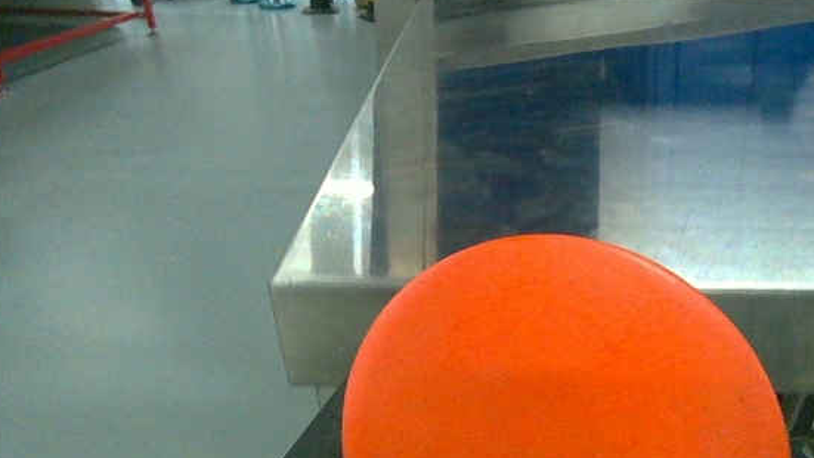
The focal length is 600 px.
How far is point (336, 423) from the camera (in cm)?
7.3
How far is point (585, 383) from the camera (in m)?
0.06
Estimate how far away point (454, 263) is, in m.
0.07
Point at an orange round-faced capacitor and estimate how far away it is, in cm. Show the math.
Pixel: (568, 405)
Edges: (343, 409), (780, 409)
Size in pixels = 780 - 343 = 437 px
True size ≈ 4.8 cm
Depth = focal length · true size / size in pixels = 600 · 4.8 / 437 = 6.6 cm
